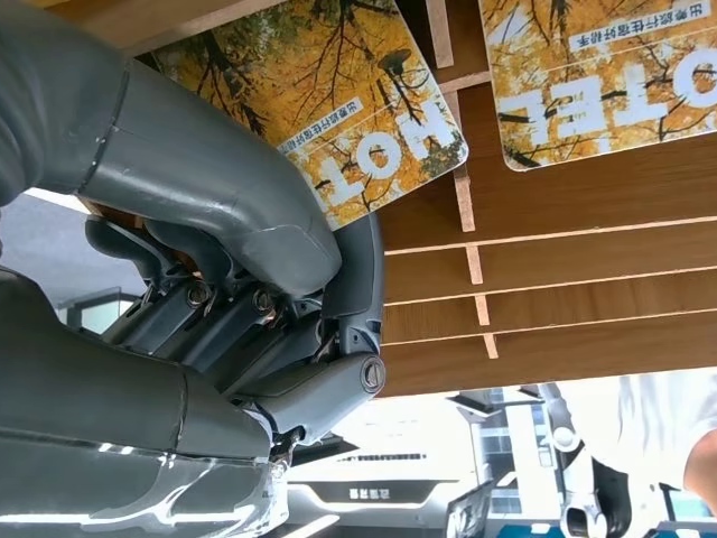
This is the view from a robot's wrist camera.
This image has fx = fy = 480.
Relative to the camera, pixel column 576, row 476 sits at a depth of 1.743 m.
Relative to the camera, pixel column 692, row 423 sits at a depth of 0.766 m.
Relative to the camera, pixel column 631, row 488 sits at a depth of 1.779 m.
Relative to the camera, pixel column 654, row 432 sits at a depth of 0.772 m.
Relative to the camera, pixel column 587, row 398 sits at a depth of 0.817 m.
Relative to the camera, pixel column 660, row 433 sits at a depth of 0.770 m.
